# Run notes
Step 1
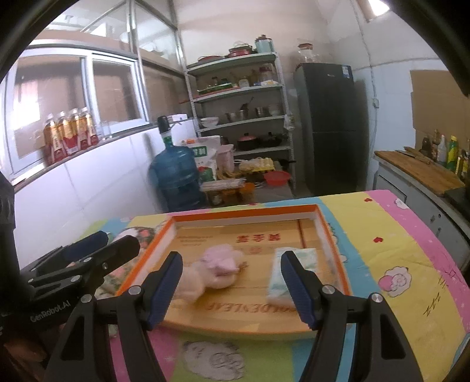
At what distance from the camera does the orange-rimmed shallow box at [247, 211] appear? Around 341 millimeters.
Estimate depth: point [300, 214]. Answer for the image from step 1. I'd say 321 millimeters.
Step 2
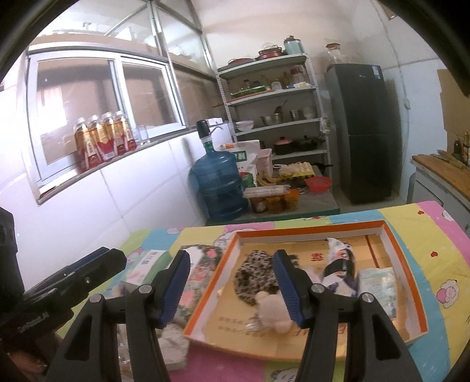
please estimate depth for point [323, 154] The camera is 1774 millimeters from point [323, 154].
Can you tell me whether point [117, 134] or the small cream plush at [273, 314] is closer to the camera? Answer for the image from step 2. The small cream plush at [273, 314] is closest.
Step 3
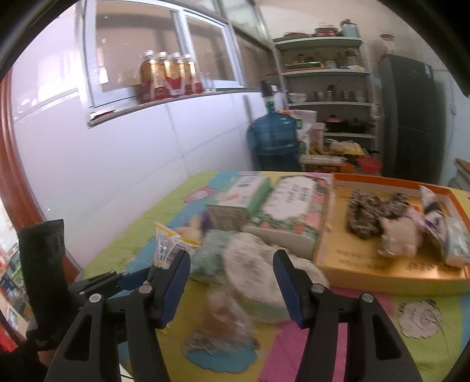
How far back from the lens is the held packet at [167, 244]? Close to 180 millimeters.
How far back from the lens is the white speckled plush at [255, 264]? Estimated at 147 millimeters.
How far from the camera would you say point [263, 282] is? Close to 133 millimeters.
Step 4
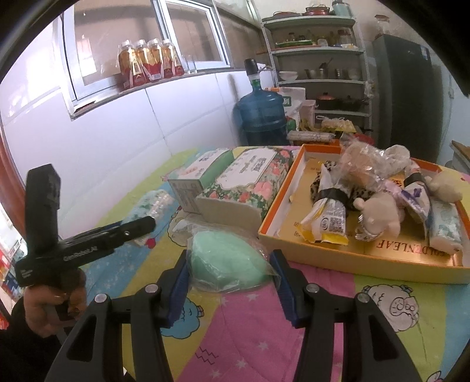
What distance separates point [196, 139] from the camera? It's 688 millimeters away.
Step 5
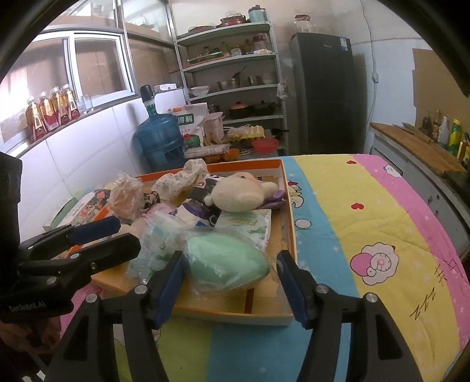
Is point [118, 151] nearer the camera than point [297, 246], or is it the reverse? Looks like point [297, 246].
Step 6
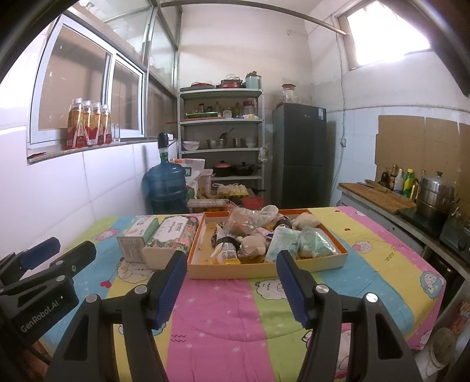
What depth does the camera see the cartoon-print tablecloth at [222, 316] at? The cartoon-print tablecloth at [222, 316] sits about 219 millimeters away.
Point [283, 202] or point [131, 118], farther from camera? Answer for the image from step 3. I think point [131, 118].
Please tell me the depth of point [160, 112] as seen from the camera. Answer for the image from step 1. Roughly 1384 millimeters from the viewpoint.
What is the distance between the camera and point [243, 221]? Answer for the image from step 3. 232 millimeters or so.
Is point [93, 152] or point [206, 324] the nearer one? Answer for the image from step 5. Going with point [206, 324].
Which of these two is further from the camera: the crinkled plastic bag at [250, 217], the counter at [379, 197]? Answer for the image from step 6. The counter is the more distant one.
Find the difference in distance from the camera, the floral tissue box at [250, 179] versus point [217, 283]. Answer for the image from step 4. The floral tissue box at [250, 179] is 114 millimeters farther back.
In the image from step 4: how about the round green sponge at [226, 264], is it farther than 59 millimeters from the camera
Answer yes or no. yes
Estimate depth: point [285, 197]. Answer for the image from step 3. 227 millimeters.
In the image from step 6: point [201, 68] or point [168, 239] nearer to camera Point [168, 239] is the nearer one.
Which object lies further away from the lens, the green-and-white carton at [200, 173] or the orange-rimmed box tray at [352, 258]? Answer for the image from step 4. I'd go with the green-and-white carton.
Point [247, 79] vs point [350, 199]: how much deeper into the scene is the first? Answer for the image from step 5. Point [247, 79] is 1495 millimeters farther back.
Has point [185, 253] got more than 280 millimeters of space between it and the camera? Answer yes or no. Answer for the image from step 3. no
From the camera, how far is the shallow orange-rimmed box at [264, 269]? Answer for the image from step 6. The camera is 286 millimeters from the shallow orange-rimmed box at [264, 269].
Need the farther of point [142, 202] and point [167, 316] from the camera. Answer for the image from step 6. My answer is point [142, 202].
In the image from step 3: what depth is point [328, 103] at About 1453 millimeters from the camera.
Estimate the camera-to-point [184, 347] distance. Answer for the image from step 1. Maybe 156 millimeters.
